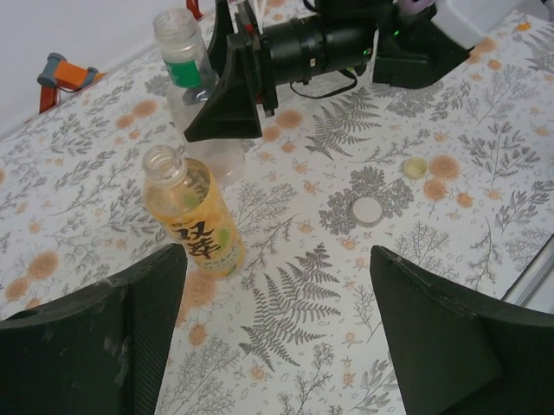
camera distance the spot at 181,192 minus the spot at 112,314:
179 mm
camera-to-spot at 525,322 distance:
64 mm
the spot at 509,55 distance from lens:
560 mm
closer one (the spot at 312,231, the spot at 414,388):
The spot at 414,388
the spot at 492,403 depth from viewpoint:
70 mm
